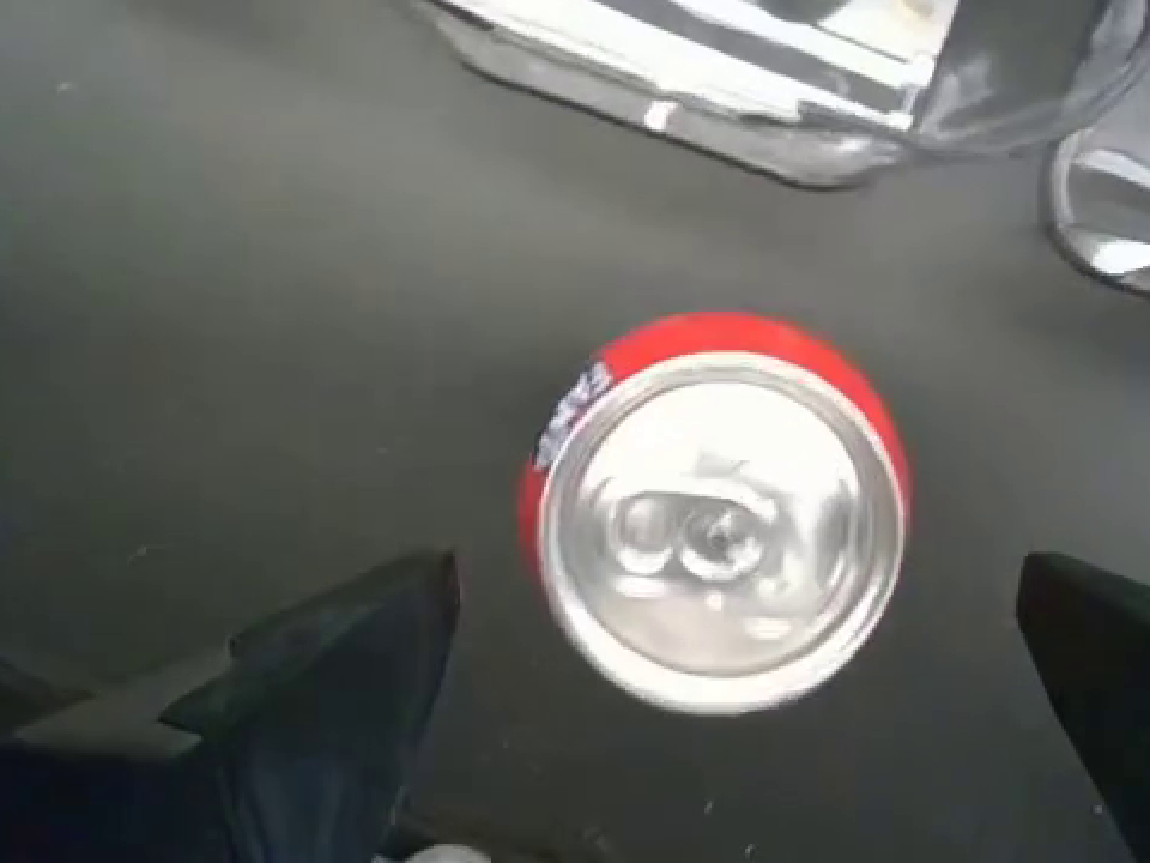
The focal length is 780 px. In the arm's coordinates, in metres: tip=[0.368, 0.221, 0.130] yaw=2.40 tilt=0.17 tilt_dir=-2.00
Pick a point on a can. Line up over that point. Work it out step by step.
Can: pixel (715, 490)
Going straight down, the gripper lands at: (739, 547)
Error right in the image ~ -0.004 m
Error up in the image ~ 0.009 m
Image right, in the arm's axes = (cos(yaw), sin(yaw)) = (cos(2.40), sin(2.40)) = (-0.737, 0.675)
Image up, in the arm's axes = (-sin(yaw), cos(yaw)) = (-0.675, -0.737)
Move = error right * image right + error up * image up = -0.004 * (-0.737, 0.675) + 0.009 * (-0.675, -0.737) = (-0.003, -0.009) m
New position = tip + move = (0.368, 0.221) + (-0.003, -0.009) = (0.365, 0.212) m
Distance to move = sqrt((-0.003)**2 + (-0.009)**2) = 0.009 m
Lined up before the move (within 0.02 m)? 0.009 < 0.02, so yes
